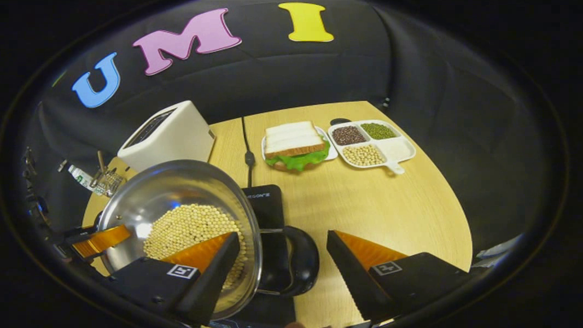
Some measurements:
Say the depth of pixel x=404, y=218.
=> 19.2 cm.
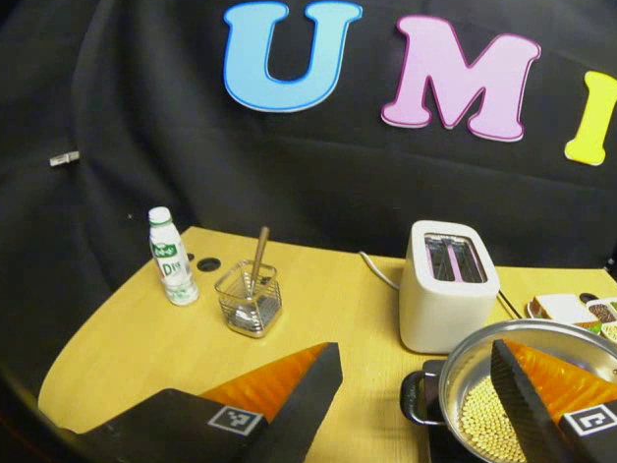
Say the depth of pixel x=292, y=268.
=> 70.1 cm.
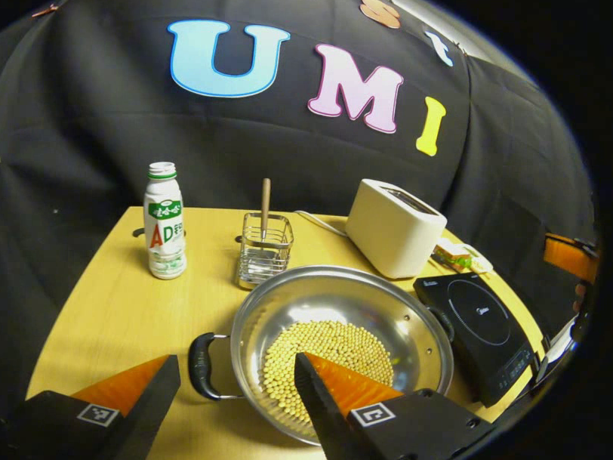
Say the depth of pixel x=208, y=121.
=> 55.3 cm.
